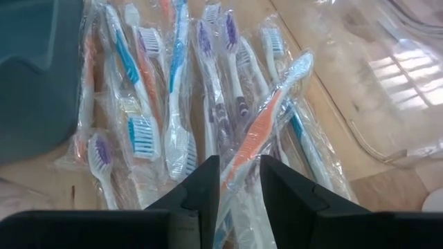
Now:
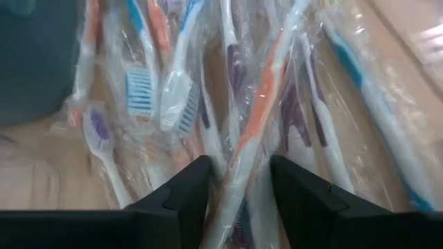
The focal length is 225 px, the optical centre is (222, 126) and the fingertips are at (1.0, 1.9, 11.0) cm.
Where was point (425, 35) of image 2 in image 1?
[349, 97]
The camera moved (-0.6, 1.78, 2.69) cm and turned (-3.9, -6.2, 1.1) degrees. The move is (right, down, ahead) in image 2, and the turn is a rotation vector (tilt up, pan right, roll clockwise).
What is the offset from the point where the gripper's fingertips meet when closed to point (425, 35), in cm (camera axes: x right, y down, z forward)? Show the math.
In image 1: (349, 97)
Lens distortion: small
With the camera's turn undone = (349, 97) rotated by (3.9, 6.2, -1.1) degrees = (384, 76)
Disparity in x = 384 - 425 = -41 px
Pixels from centre = 384 - 222 = 162 px
Depth = (focal length · move right - pixels from centre · move ahead) / disparity = (225 · (-0.6) - 162 · 2.69) / (-41) = (-135 - 435.78) / (-41) = -570.78 / (-41) = 13.9 cm
Right of the camera ≈ 12.7 cm
Down from the camera ≈ -5.7 cm
Offset = (right, down, depth) - fingertips = (12.7, -5.7, 13.9) - (1.0, 1.9, 11.0) = (11.7, -7.6, 2.9) cm
Between the fingers? no
